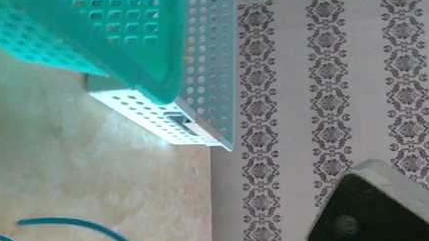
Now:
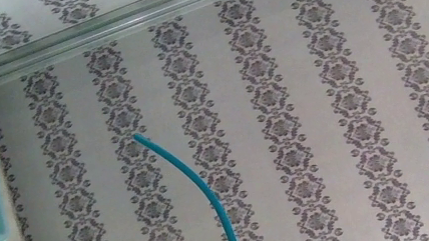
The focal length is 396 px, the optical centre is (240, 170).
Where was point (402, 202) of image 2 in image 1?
out of view
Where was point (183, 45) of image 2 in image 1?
[413, 11]
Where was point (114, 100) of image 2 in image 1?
[324, 49]
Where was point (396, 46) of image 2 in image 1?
out of view
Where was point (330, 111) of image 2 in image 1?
out of view
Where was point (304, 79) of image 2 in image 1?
out of view
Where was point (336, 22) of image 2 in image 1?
out of view
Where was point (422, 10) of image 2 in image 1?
out of view
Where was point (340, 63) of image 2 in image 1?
out of view
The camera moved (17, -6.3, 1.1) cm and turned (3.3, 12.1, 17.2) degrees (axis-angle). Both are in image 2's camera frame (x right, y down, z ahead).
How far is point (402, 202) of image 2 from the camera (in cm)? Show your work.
Match in image 1: out of view, so can't triangulate
Depth by eye ≈ 68.7 cm
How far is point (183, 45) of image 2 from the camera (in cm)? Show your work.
Match in image 1: (413, 11)
Lens distortion: small
With the camera's turn undone = (413, 11) rotated by (-3.3, -12.1, -17.2) degrees = (273, 16)
Parallax in x = 273 - 183 = 90 px
Pixels from centre = 273 - 240 = 33 px
Depth = (focal length * move right - pixels from centre * move ahead) / parallax = (396 * 17 - 33 * 1.1) / 90 = (6732 - 36.3) / 90 = 6695.7 / 90 = 74.4 cm
